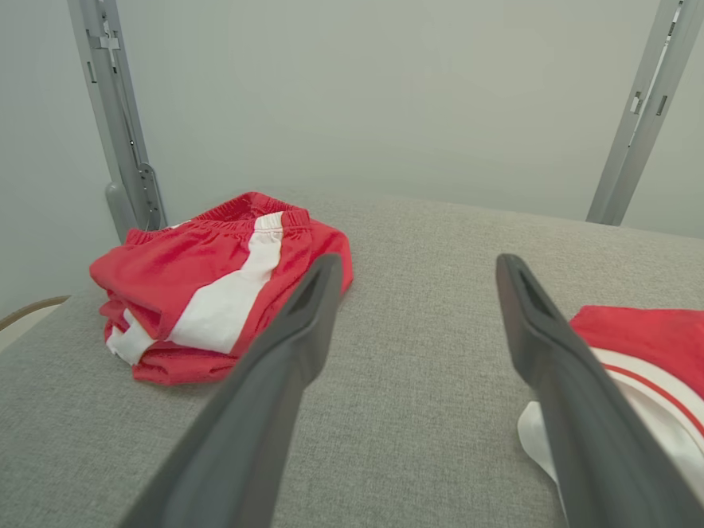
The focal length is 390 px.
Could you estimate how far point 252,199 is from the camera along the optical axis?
38.6cm

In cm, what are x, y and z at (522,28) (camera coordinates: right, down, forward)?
(28.2, -39.4, 59.6)

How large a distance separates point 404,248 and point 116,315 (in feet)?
0.761

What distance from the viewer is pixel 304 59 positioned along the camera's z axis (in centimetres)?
70.7

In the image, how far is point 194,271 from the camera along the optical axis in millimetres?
275

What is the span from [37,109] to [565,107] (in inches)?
33.43

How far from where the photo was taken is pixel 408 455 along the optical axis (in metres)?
0.212

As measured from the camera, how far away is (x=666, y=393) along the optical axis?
17.5 centimetres

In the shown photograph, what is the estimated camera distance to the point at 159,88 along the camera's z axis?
80.2 centimetres

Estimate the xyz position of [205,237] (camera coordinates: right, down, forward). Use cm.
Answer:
(-11.2, -2.1, 31.5)

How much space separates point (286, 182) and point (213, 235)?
1.804 ft

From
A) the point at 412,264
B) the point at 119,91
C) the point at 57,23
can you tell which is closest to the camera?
the point at 412,264

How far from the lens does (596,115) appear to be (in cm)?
63.3

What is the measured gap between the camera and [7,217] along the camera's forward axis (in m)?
0.590

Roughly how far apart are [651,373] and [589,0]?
0.645 metres

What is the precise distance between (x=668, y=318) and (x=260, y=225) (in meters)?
0.296

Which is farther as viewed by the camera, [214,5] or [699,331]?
[214,5]

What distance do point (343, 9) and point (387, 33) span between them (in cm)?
8.4

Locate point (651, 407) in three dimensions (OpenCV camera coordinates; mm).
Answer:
(147, 71, 175)

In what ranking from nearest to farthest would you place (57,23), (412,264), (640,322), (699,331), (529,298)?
(529,298)
(699,331)
(640,322)
(412,264)
(57,23)

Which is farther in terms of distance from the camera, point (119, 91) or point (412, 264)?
point (119, 91)

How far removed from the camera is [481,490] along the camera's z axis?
196 mm

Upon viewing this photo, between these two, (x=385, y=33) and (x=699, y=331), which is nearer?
(x=699, y=331)
